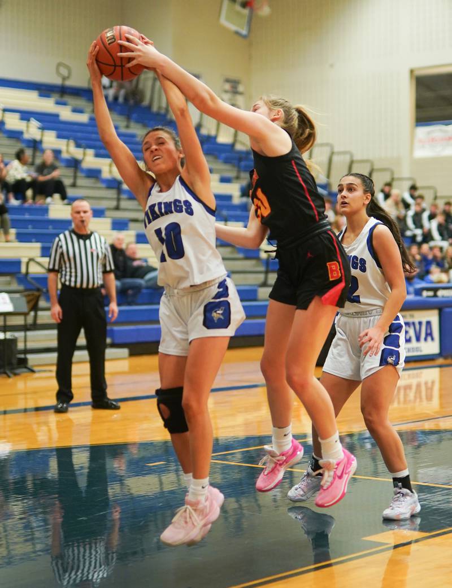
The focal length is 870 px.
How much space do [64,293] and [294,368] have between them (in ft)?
14.8

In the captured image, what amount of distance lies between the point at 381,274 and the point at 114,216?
40.2 feet

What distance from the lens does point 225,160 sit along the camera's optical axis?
20562mm

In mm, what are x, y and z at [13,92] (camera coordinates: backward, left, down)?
(-19250, 4710, -4453)

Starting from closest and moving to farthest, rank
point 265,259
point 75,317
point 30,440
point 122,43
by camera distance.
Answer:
point 122,43 → point 30,440 → point 75,317 → point 265,259

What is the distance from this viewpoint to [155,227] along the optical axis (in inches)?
145

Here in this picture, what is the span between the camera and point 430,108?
71.1 ft

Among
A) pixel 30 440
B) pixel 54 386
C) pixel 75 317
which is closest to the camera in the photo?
pixel 30 440

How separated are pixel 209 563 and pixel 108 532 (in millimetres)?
645

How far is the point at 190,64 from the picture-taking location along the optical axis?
22.0m

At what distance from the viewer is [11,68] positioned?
806 inches

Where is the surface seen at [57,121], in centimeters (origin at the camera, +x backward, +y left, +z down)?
(-1869, 362, -372)

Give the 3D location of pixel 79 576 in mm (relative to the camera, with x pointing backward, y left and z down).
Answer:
(-3377, 567, 1099)

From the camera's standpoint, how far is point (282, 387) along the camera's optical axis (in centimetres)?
421

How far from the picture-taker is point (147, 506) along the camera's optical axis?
14.6 feet

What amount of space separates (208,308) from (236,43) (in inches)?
809

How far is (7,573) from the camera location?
344cm

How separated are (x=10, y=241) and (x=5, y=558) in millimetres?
10393

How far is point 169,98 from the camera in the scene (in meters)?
3.58

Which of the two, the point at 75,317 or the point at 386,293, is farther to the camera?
the point at 75,317

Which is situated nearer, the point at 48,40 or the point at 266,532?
the point at 266,532

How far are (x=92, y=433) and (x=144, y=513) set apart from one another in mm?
2506
